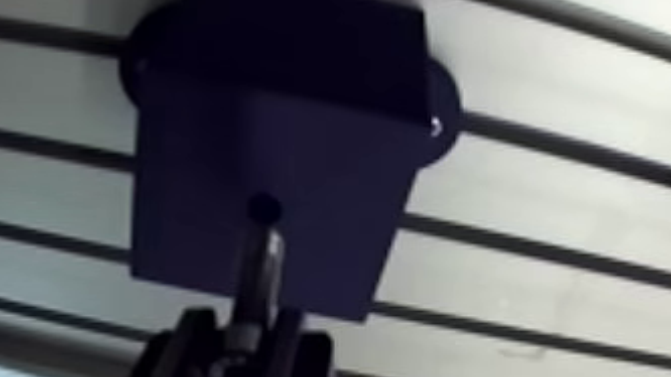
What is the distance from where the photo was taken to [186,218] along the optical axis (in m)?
0.215

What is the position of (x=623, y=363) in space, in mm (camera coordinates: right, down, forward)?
(137, 82, 343)

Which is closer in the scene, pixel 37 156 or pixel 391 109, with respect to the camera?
pixel 391 109

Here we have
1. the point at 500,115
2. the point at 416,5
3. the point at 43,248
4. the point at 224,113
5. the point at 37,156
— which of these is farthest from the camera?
the point at 43,248

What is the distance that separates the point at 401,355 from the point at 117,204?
14.5 cm

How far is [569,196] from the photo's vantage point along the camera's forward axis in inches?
11.29

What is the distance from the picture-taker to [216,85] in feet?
0.622

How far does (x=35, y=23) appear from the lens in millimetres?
263

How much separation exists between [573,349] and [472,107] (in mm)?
141

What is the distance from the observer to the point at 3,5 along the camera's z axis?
253mm

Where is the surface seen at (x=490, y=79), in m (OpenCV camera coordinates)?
(0.053, -0.038, 0.259)

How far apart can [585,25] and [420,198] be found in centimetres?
9.1

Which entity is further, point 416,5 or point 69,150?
point 69,150

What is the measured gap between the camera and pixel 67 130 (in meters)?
0.284

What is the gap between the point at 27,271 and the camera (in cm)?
33.2

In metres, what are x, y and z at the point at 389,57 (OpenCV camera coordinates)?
(0.015, -0.037, 0.215)

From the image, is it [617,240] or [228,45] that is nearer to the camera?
[228,45]

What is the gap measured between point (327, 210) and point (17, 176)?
15.8 cm

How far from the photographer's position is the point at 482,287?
319mm

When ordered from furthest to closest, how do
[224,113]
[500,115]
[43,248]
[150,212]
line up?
1. [43,248]
2. [500,115]
3. [150,212]
4. [224,113]

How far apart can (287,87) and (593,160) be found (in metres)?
0.140

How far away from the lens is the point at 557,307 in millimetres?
323

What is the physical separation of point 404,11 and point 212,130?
0.081m
